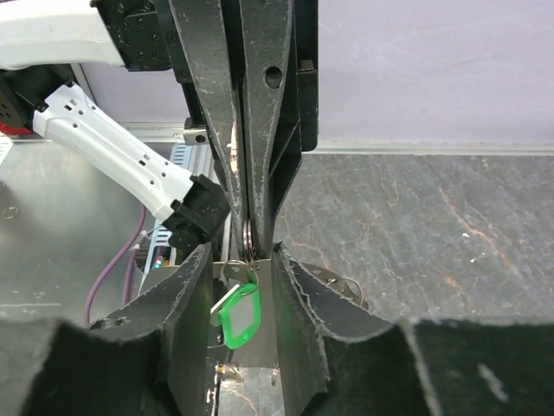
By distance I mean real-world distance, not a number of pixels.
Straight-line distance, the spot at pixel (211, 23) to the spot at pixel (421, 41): sixty centimetres.
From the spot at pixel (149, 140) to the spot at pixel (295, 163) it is sixty-one centimetres.
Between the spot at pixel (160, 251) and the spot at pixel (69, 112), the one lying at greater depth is the spot at pixel (160, 251).
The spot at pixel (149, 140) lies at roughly seventy-five centimetres from the camera.
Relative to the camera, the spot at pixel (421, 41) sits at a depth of sixty-five centimetres.
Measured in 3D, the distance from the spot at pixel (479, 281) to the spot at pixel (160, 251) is forty-nine centimetres.
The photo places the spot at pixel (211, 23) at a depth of fifteen centimetres.
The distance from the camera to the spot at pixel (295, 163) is twenty-one centimetres.
